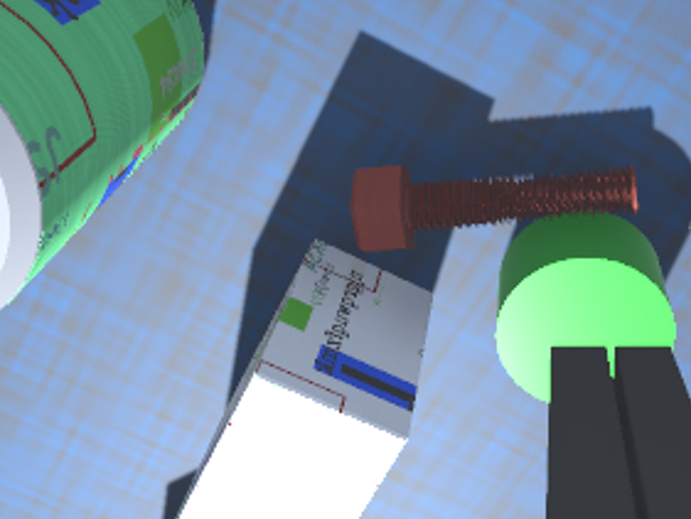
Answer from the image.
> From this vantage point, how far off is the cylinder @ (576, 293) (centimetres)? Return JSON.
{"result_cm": 27.1}
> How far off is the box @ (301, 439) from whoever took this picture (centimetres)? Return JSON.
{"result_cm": 25.9}
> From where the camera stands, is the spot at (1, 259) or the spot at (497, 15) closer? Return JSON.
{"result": "spot at (1, 259)"}
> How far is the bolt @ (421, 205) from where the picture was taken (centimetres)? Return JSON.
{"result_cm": 28.1}
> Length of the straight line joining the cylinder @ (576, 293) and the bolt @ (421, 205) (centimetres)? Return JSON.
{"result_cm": 5.3}
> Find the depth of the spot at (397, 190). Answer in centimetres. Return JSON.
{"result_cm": 27.7}
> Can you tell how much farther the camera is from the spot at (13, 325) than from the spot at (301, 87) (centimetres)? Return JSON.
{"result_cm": 6.2}
